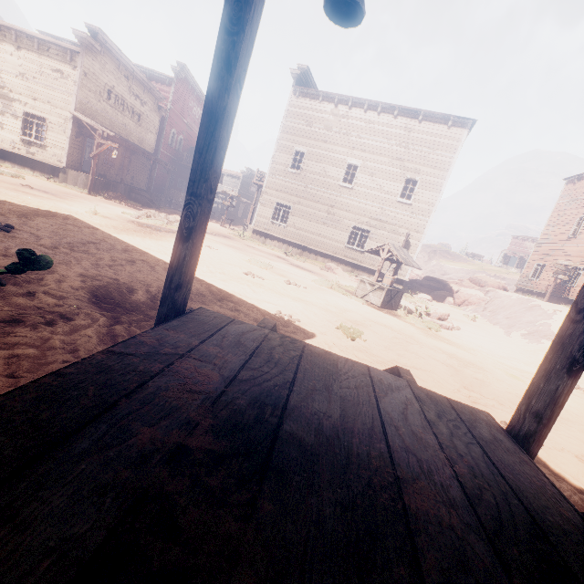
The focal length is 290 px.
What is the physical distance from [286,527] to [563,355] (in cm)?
166

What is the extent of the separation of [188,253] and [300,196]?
20749mm

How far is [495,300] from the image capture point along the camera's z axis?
65.5 ft

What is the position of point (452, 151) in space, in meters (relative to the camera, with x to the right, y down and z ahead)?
(9.89, -8.65, 18.03)

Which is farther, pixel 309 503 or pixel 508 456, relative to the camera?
pixel 508 456

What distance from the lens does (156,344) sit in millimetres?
1350

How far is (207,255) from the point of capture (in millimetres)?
9383

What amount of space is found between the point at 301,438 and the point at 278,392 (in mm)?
262

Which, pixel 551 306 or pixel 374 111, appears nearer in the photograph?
pixel 551 306

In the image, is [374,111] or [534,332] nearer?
[534,332]

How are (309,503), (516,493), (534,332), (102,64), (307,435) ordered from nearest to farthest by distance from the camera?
(309,503) < (307,435) < (516,493) < (534,332) < (102,64)

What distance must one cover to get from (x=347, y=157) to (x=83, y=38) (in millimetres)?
16291

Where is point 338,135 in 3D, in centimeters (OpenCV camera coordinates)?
(323, -1074, 2005)

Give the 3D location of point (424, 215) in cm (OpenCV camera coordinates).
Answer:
(858, -493, 1888)

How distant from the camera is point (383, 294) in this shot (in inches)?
424

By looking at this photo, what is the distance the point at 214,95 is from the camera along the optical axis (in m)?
1.55

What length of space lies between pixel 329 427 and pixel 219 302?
14.4 feet

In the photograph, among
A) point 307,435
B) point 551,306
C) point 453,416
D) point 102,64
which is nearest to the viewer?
point 307,435

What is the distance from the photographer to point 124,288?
13.7 ft

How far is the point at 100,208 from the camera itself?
1256 centimetres

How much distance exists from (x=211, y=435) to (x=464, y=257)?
227 feet

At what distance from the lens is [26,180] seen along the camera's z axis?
45.5ft

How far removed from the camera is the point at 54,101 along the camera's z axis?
16.7 m
